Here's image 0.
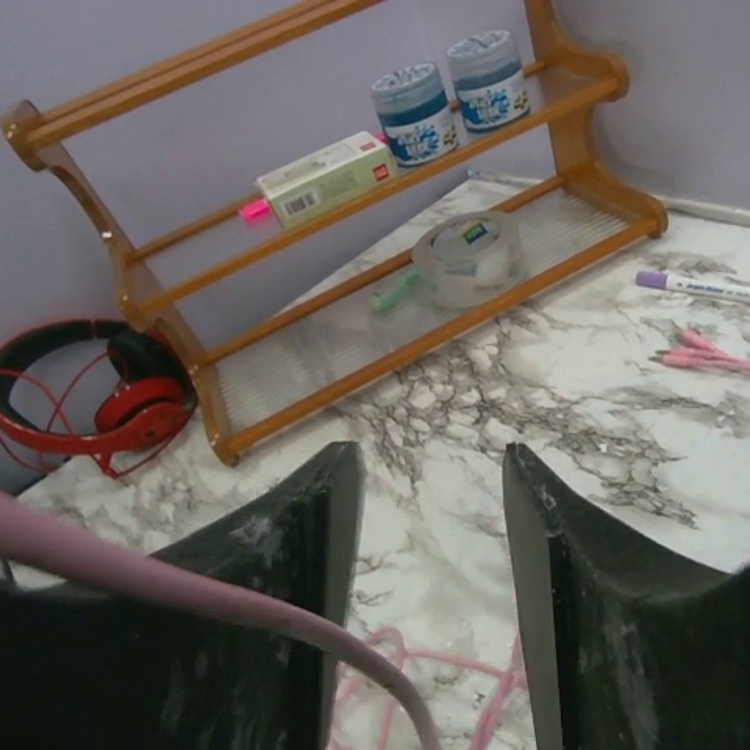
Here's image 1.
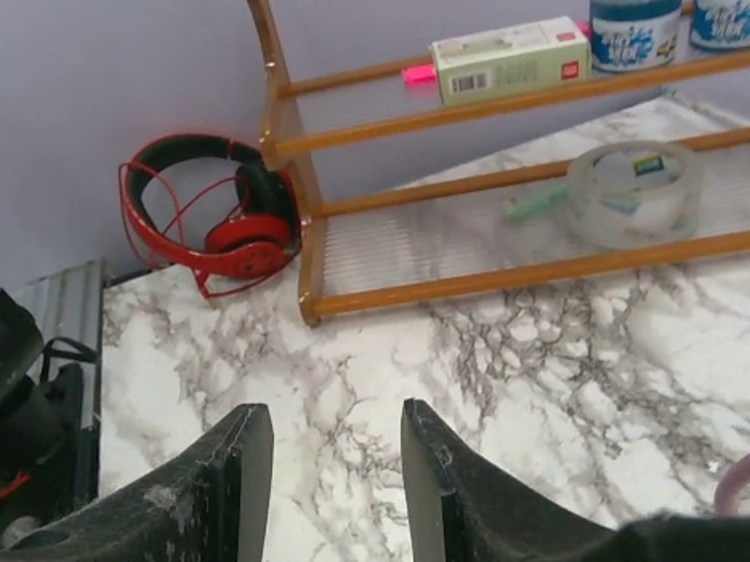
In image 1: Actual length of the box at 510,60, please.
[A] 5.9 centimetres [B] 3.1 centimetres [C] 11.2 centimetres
C
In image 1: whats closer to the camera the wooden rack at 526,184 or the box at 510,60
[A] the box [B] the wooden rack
A
